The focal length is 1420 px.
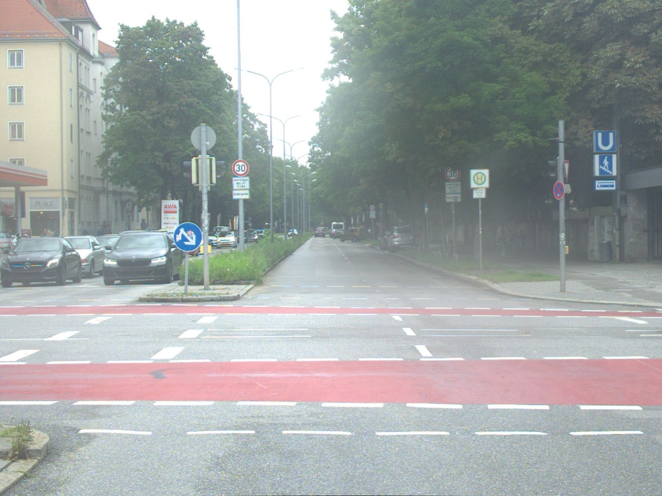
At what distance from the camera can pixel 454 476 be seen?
346 inches

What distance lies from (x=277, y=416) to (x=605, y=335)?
31.0ft

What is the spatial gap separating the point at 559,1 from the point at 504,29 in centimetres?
241

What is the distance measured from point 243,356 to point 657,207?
107 feet

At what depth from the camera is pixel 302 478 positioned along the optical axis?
8.58m

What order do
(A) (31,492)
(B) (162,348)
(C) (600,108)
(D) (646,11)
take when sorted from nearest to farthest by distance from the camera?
(A) (31,492) < (B) (162,348) < (D) (646,11) < (C) (600,108)

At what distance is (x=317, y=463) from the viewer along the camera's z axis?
29.9ft

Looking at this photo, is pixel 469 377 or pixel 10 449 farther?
pixel 469 377

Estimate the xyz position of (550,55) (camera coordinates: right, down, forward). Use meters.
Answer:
(7.51, -6.53, 48.32)

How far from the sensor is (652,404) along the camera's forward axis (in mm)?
12173

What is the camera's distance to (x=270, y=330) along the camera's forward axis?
20598mm

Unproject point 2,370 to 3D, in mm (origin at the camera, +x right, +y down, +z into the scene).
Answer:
(-3543, 1318, 15332)

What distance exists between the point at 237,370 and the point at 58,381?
1958 mm

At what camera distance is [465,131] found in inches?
1907

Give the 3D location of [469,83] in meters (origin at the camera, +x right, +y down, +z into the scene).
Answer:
(4.73, -5.60, 48.42)

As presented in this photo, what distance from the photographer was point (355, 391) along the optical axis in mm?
13049

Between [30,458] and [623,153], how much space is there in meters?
40.0

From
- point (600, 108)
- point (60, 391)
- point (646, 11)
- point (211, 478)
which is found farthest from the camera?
point (600, 108)

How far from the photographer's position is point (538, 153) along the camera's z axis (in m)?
50.2

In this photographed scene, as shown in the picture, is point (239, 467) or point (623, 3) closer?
point (239, 467)

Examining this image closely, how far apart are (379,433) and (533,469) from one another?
1818 millimetres

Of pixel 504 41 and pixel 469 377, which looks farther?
pixel 504 41

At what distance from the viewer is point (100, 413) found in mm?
11590
